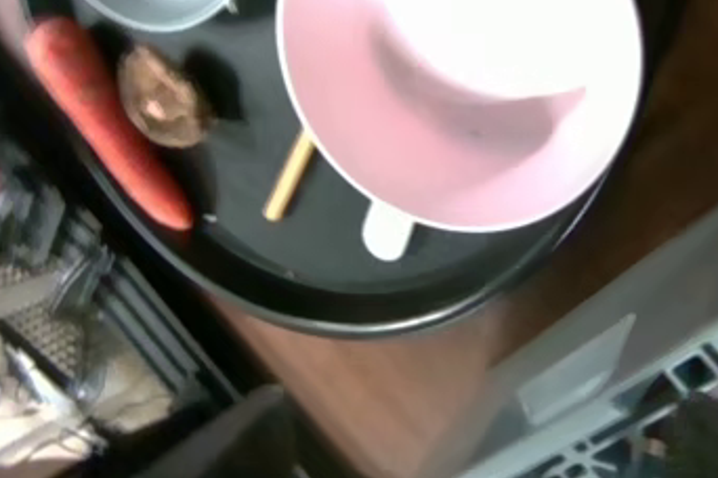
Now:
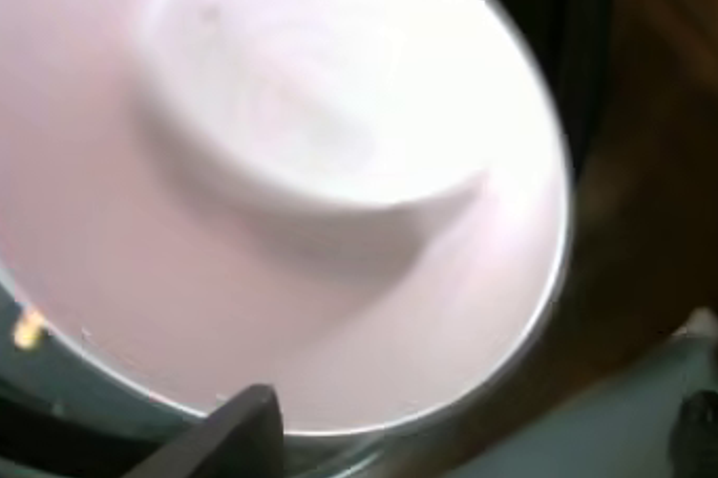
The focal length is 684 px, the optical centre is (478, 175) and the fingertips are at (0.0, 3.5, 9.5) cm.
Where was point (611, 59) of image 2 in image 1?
out of view
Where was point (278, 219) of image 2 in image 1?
[453, 106]
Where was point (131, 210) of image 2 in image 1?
[366, 92]
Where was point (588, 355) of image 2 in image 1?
[670, 212]
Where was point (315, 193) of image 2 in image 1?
[474, 91]
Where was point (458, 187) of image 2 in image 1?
[573, 85]
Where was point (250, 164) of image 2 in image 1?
[436, 72]
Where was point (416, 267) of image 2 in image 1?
[550, 138]
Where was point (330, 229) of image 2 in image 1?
[486, 113]
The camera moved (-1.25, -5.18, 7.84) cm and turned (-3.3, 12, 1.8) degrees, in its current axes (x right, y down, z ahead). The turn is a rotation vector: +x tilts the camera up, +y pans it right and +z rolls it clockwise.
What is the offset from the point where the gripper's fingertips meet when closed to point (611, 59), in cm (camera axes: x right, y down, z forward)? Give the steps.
In image 1: out of view, so can't triangulate
Depth by eye ≈ 15.7 cm
Right of the camera = (x - centre x) · depth / focal length = (611 - 478) · 15.7 / 684 = 3.1 cm
Down from the camera = (y - centre y) · depth / focal length = (59 - 175) · 15.7 / 684 = -2.7 cm
Offset = (right, down, depth) - fingertips = (3.1, -2.7, 15.7) - (0.0, 3.5, 9.5) = (3.1, -6.2, 6.2) cm
Between the fingers? no
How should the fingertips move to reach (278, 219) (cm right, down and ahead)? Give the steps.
In image 1: (453, 106)
Lens distortion: small
With the camera's turn undone = (453, 106) rotated by (3.3, -12, -1.8) degrees = (303, 66)
Disparity in y = 66 - 219 = -153 px
Pixels from centre = 66 - 175 = -109 px
Depth = (focal length · move down - pixels from centre · move ahead) / disparity = (684 · (-5.18) - (-109) · 7.84) / (-153) = (-3543.12 - (-854.56)) / (-153) = -2688.56 / (-153) = 17.6 cm
Right of the camera = (x - centre x) · depth / focal length = (278 - 478) · 17.6 / 684 = -5.1 cm
Down from the camera = (y - centre y) · depth / focal length = (219 - 175) · 17.6 / 684 = 1.1 cm
Offset = (right, down, depth) - fingertips = (-5.1, 1.1, 17.6) - (0.0, 3.5, 9.5) = (-5.1, -2.4, 8.1) cm
Between the fingers? no
